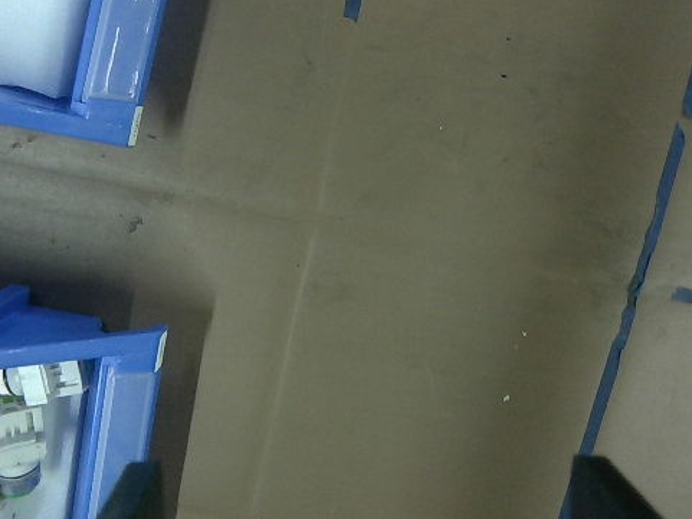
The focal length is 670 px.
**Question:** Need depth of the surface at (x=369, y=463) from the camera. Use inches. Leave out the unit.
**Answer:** 19.9

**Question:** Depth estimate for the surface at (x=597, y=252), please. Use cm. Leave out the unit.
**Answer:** 48.2

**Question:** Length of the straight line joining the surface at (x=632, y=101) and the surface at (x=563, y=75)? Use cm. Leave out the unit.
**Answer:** 5.2

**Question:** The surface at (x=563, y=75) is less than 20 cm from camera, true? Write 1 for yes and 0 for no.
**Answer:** 0

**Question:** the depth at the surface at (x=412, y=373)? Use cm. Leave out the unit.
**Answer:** 49.2

